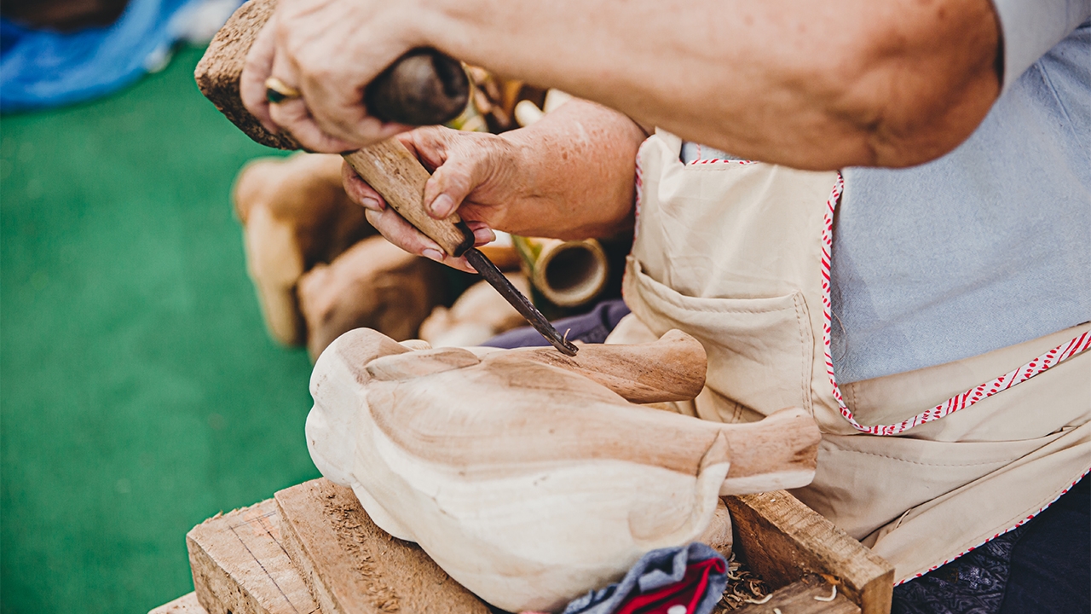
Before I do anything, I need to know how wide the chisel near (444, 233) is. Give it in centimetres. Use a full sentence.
To fit around the chisel near (444, 233), the fingers should spread 2.6 cm.

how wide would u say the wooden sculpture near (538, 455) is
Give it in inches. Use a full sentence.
The estimated width of the wooden sculpture near (538, 455) is 6.5 in.

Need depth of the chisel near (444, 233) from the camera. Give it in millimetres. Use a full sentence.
In camera coordinates, the chisel near (444, 233) has a depth of 742 mm.

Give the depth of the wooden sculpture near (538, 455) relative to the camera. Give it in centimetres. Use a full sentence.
The wooden sculpture near (538, 455) is at a depth of 62.5 cm.

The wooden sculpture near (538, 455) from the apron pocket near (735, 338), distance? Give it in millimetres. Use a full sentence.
The straight-line distance between the wooden sculpture near (538, 455) and the apron pocket near (735, 338) is 256 mm.

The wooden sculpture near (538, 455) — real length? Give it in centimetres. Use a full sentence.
The true length of the wooden sculpture near (538, 455), not its pixel size, is 32.5 cm.

